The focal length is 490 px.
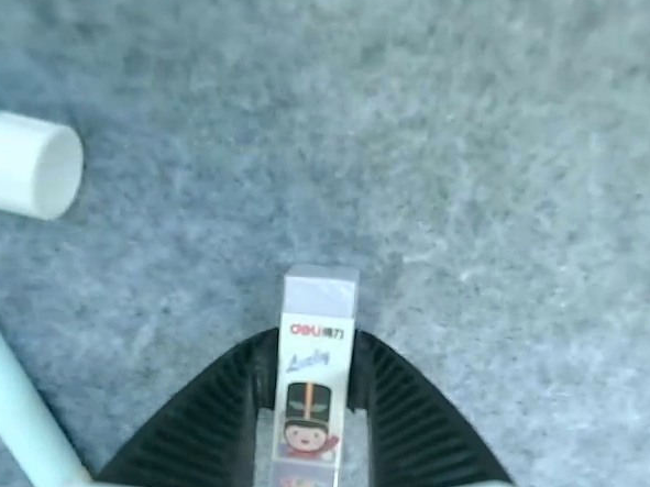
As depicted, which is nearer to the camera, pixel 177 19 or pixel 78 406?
pixel 177 19

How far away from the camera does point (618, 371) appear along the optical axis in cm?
13.0

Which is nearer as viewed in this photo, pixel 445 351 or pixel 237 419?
pixel 237 419

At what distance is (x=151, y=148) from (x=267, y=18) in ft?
0.130

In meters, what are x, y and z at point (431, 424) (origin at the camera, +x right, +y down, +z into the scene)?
(0.020, 0.034, 0.092)

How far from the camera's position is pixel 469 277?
12.3cm

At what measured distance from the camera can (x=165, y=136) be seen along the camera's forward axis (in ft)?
0.379

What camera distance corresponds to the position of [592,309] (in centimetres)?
12.4

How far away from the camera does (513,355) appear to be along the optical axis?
13.0cm

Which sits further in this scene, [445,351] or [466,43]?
[445,351]

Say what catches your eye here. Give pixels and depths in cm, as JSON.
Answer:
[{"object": "glue stick", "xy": [25, 163], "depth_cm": 10.4}, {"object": "sleeved eraser", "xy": [318, 306], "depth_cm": 10.7}]

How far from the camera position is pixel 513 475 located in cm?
14.4

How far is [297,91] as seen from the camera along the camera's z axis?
0.362ft

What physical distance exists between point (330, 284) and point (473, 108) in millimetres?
50

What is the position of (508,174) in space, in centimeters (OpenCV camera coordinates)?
(4.2, -1.6, 11.4)

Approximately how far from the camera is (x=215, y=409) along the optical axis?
9.7 cm

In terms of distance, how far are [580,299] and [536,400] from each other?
32mm

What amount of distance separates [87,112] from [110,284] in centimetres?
4.3
